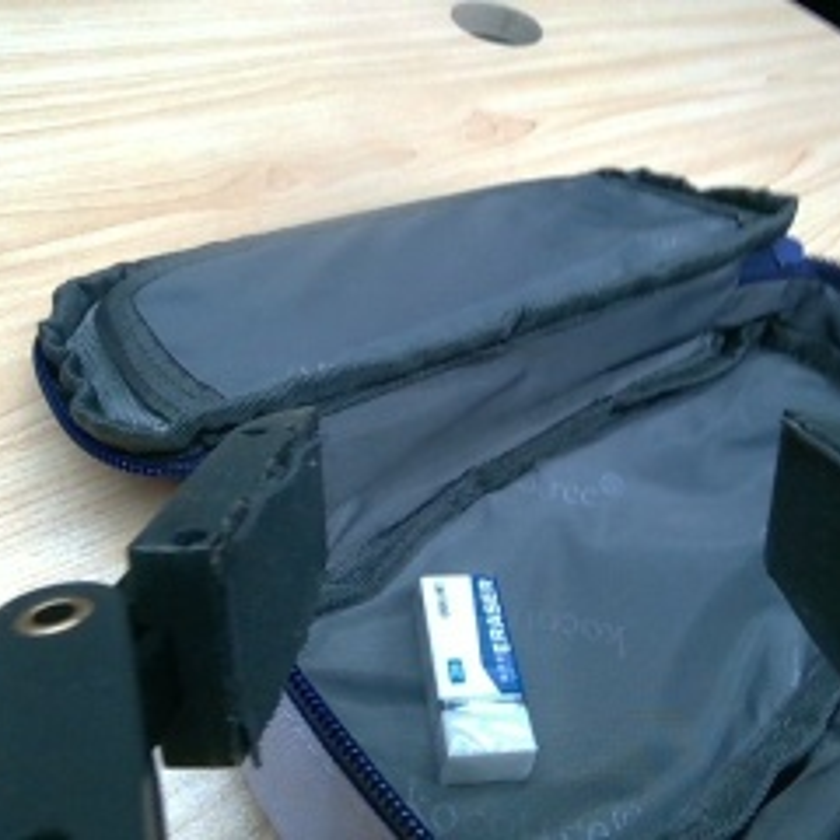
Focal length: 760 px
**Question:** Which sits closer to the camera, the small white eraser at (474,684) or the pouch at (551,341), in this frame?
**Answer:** small white eraser

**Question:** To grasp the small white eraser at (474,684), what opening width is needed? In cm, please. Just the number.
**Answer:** 1.8

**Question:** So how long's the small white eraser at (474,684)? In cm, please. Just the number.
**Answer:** 4.2

